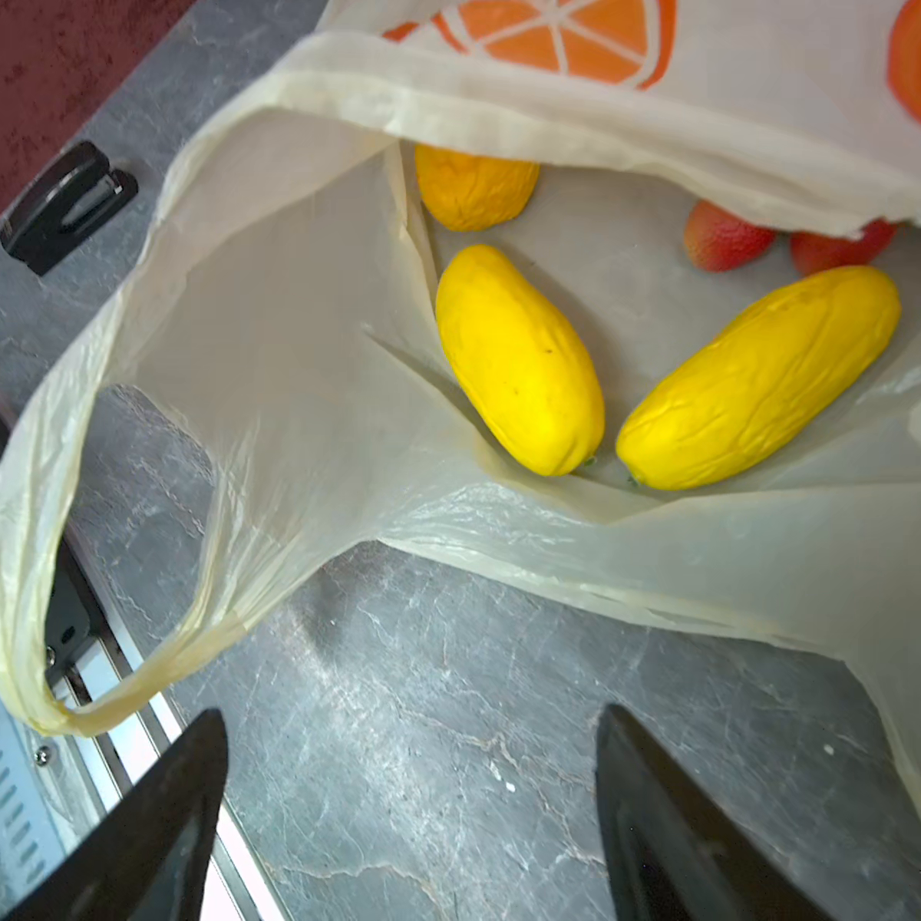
### Suppose you list the objects from nearest to farthest relative to the camera. Is the bag handle listed earlier than the orange-yellow fruit at column 473, row 191?
yes

### If the bag handle is tapped gently on its left side as the camera sees it, so it shifts a bit, are the orange-yellow fruit at column 473, row 191 and the bag handle further apart or closer together afterwards?
closer together

### Splitting the image with a vertical line between the orange-yellow fruit at column 473, row 191 and the bag handle, is the bag handle in the left or right part?
left

### A gripper starting at the camera moves straight at a fixed speed. Which of the bag handle or the orange-yellow fruit at column 473, row 191 takes less time to reach?
the bag handle

